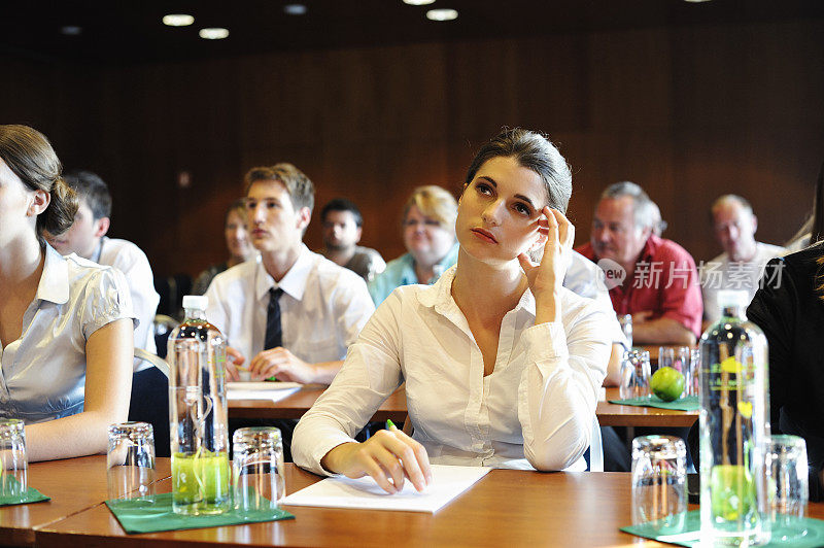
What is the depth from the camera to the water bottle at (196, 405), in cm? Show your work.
Edges: (194, 295), (203, 514)
Actual size across the line of sight ≈ 33.2 cm
Size in pixels = sqrt((203 - 194)^2 + (514 - 295)^2) = 219 px
Focal length ≈ 930 px
Depth = focal length * actual size / size in pixels = 930 * 33.2 / 219 = 141.0 cm
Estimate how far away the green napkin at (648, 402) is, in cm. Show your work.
Edges: (610, 402), (699, 402)
Actual size across the line of sight ≈ 27.5 cm
Size in pixels = 699 - 610 = 89 px
Depth = focal length * actual size / size in pixels = 930 * 27.5 / 89 = 287.4 cm
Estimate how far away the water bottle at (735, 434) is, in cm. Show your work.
Edges: (733, 290), (733, 545)
Actual size across the line of sight ≈ 32.9 cm
Size in pixels = 545 - 290 = 255 px
Depth = focal length * actual size / size in pixels = 930 * 32.9 / 255 = 120.0 cm
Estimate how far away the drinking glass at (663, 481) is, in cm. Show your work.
Edges: (659, 435), (659, 528)
Actual size across the line of sight ≈ 13.2 cm
Size in pixels = 528 - 435 = 93 px
Depth = focal length * actual size / size in pixels = 930 * 13.2 / 93 = 132.0 cm
